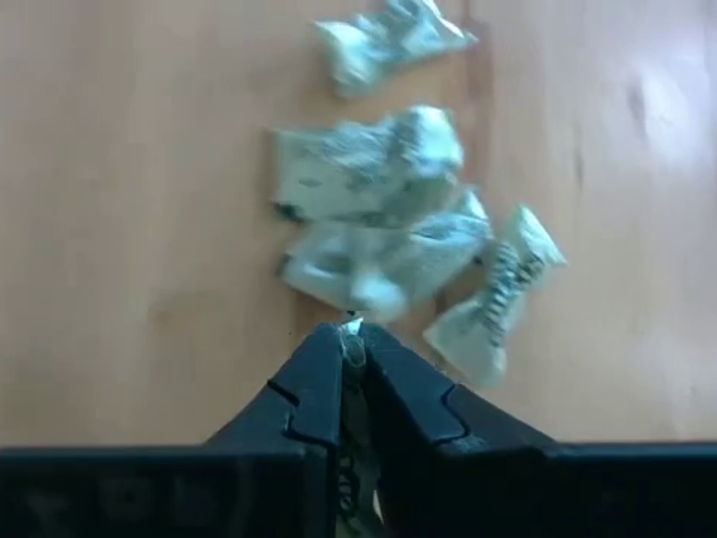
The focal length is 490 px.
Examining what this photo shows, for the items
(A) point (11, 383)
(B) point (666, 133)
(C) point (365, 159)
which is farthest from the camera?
(B) point (666, 133)

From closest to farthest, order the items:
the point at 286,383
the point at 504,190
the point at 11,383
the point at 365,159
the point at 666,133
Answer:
the point at 286,383, the point at 11,383, the point at 365,159, the point at 504,190, the point at 666,133

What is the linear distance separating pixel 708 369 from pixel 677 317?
21 millimetres

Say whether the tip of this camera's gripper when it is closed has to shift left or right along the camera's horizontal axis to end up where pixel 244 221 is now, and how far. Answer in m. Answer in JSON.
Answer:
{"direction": "left", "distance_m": 0.033}

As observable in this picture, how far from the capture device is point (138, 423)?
120mm

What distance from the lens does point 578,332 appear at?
0.166 meters

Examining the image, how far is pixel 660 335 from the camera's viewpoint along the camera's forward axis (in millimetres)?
176

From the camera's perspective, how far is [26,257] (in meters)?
0.118

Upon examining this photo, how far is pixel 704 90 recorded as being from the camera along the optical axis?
0.203m

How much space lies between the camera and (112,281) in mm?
123

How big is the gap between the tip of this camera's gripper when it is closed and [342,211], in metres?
0.046

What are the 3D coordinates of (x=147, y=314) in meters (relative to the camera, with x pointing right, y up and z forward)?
(-0.056, -0.012, 0.125)

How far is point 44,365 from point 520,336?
0.449 ft

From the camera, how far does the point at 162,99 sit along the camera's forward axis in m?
0.135

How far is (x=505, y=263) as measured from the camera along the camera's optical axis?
5.96 inches

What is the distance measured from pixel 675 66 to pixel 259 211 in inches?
6.94

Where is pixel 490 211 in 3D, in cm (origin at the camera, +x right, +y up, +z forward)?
(4.3, 1.9, 16.3)

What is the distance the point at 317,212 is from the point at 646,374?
4.86 inches

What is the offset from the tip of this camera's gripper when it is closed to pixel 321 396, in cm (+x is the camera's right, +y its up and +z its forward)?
(-0.5, -0.1, -3.8)

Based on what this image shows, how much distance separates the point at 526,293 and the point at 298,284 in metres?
0.071

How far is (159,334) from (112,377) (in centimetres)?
1.6

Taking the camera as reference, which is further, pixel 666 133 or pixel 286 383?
pixel 666 133

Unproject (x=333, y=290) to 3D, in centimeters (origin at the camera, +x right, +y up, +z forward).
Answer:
(-0.7, -0.6, 13.5)

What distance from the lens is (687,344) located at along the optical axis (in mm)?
179

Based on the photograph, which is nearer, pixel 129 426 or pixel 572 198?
pixel 129 426

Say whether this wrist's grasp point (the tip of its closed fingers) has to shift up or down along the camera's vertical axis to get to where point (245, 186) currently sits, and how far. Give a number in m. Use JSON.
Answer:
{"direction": "up", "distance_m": 0.042}
